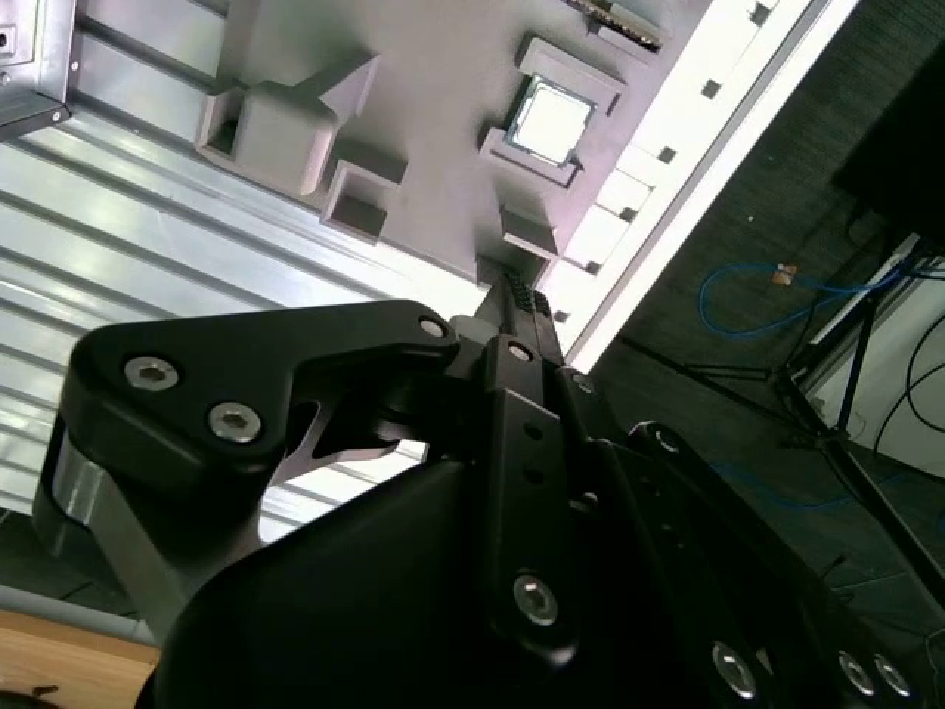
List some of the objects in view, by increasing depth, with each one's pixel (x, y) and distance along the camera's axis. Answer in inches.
- black tripod: [832, 442]; 42.6 in
- blue cable: [840, 293]; 50.0 in

